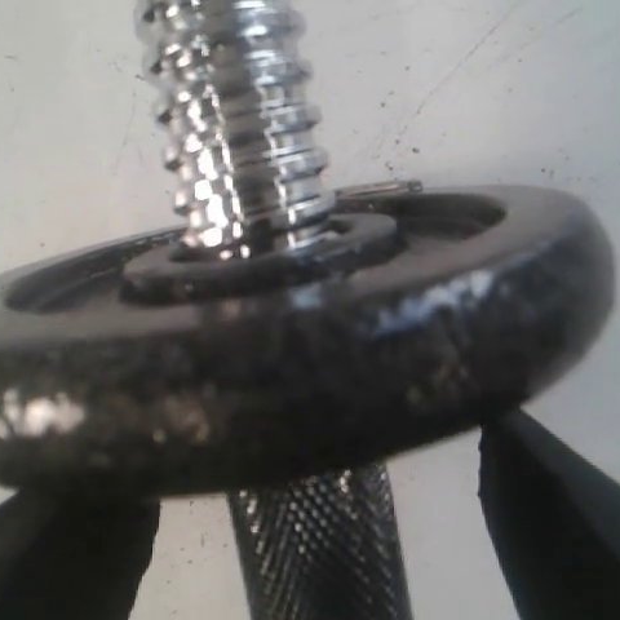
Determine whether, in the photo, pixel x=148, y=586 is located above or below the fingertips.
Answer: below
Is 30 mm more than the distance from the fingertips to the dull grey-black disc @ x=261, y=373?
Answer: no
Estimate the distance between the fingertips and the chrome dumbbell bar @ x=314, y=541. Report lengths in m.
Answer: 0.03 m
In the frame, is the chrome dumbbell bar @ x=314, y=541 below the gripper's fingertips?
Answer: yes
